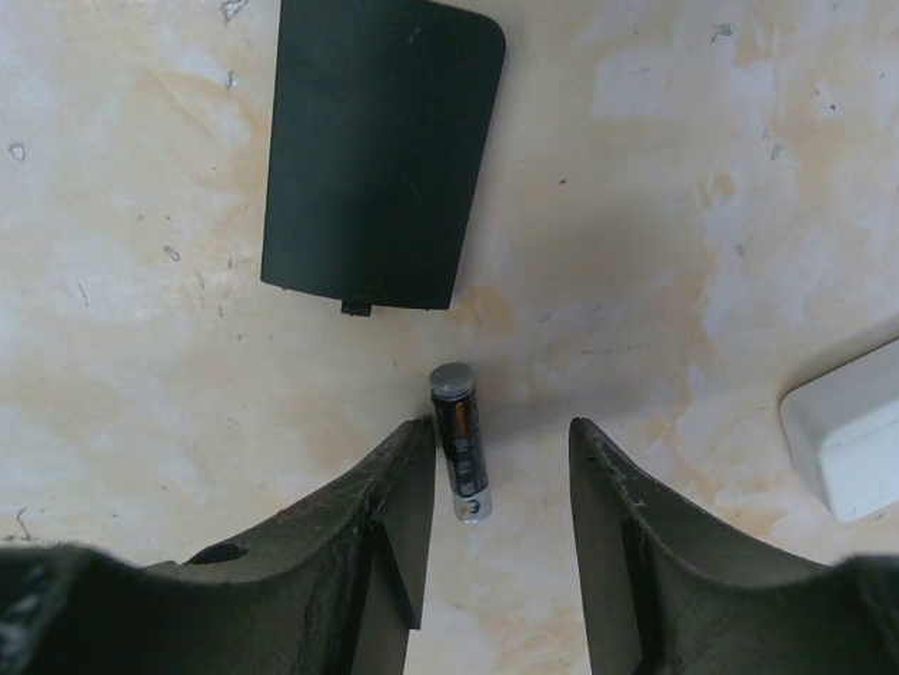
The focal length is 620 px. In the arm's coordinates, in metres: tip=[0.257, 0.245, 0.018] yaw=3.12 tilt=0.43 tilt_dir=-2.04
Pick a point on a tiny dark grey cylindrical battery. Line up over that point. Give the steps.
Tiny dark grey cylindrical battery: at (452, 379)
Going straight down, the gripper lands at: (493, 421)
Error right in the picture ≈ -0.009 m
Error up in the picture ≈ 0.015 m
Picture right, in the arm's axes = (cos(yaw), sin(yaw)) = (cos(3.12), sin(3.12)) = (-1.000, 0.022)
Picture up, in the arm's axes = (-sin(yaw), cos(yaw)) = (-0.022, -1.000)
Move = error right × picture right + error up × picture up = -0.009 × (-1.000, 0.022) + 0.015 × (-0.022, -1.000) = (0.009, -0.015) m
New position = tip + move = (0.257, 0.245) + (0.009, -0.015) = (0.266, 0.230) m
Length of the move = √(0.009² + (-0.015)²) = 0.017 m
Lined up before the move (within 0.02 m)? 0.017 < 0.02, so yes
